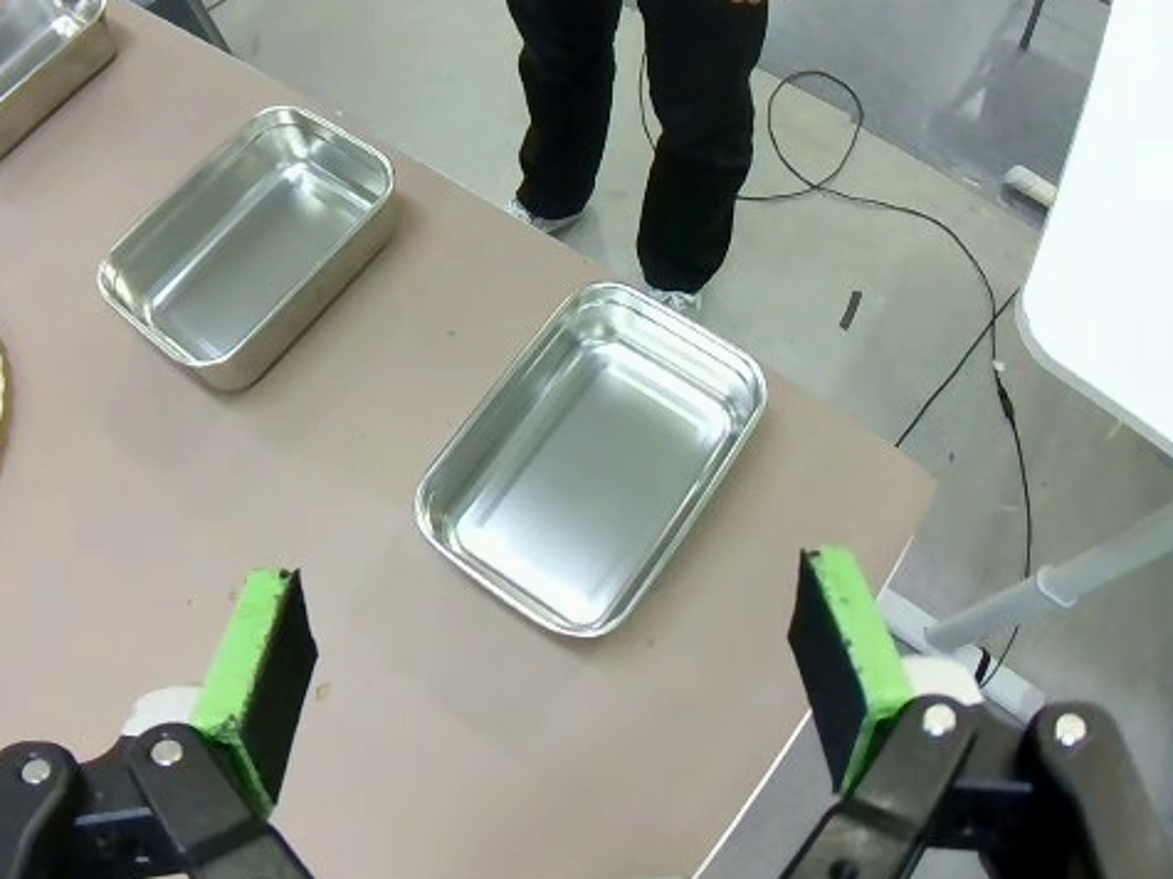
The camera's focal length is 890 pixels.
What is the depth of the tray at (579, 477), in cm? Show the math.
Real size ~ 13.0 cm
Opposite edges: (499, 384), (691, 528)
Size in the image = sqrt((691 - 499)**2 + (528 - 384)**2) = 240 px
Depth = focal length * real size / size in the image = 890 * 13.0 / 240 = 48.2 cm
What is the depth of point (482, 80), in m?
1.923
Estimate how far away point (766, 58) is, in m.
1.906
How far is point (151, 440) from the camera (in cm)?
53.4
